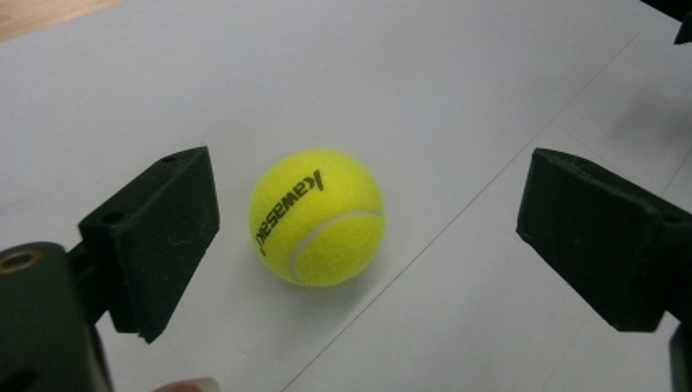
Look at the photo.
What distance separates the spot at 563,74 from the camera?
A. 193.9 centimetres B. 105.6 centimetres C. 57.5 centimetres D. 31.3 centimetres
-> D.
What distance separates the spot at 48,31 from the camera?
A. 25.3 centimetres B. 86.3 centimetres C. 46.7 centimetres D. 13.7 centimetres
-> A.
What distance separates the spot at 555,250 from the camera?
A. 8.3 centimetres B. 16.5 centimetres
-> A.
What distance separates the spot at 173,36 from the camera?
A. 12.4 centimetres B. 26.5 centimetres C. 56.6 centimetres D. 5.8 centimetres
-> B.
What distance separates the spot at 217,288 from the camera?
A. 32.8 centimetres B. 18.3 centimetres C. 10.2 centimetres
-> B.
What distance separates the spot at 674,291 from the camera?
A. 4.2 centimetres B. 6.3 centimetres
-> B.
